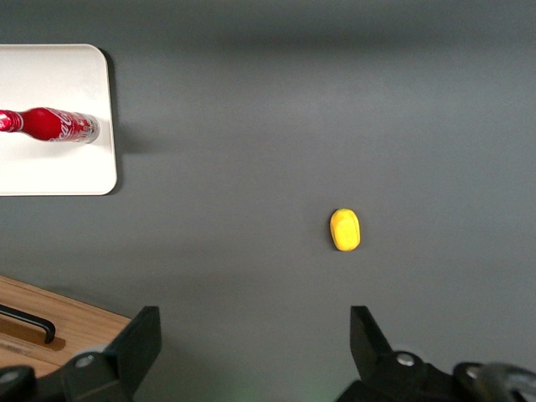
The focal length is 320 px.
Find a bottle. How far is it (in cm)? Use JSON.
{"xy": [43, 123], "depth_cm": 46.1}
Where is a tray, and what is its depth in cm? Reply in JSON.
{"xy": [64, 77], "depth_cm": 57.4}
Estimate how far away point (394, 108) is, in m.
0.586
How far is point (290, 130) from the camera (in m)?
0.592
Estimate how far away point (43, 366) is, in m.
0.476
